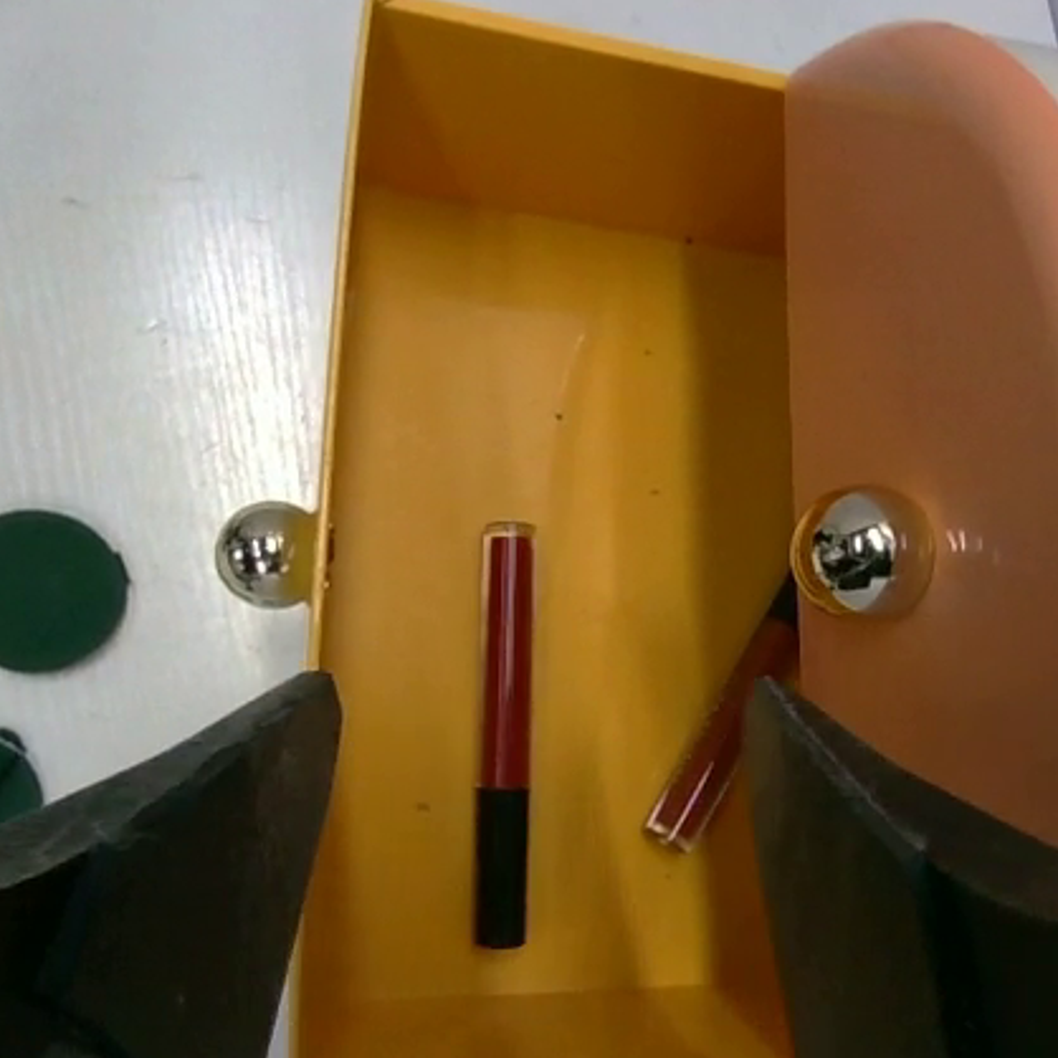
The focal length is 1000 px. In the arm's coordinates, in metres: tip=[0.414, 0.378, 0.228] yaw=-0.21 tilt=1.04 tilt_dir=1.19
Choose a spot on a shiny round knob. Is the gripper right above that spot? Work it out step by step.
Shiny round knob: at (267, 542)
Where the gripper would land: (436, 707)
Error right in the image ≈ -0.042 m
Error up in the image ≈ 0.032 m
Image right, in the arm's axes = (cos(yaw), sin(yaw)) = (cos(-0.21), sin(-0.21)) = (0.978, -0.208)
Image up, in the arm's axes = (-sin(yaw), cos(yaw)) = (0.208, 0.978)
Move = error right * image right + error up * image up = -0.042 * (0.978, -0.208) + 0.032 * (0.208, 0.978) = (-0.034, 0.040) m
Target = tip + move = (0.414, 0.378) + (-0.034, 0.040) = (0.380, 0.418) m
Length of the move = sqrt((-0.034)^2 + 0.040^2) = 0.052 m
Lined up (within 0.02 m)? 0.052 >= 0.02, so no
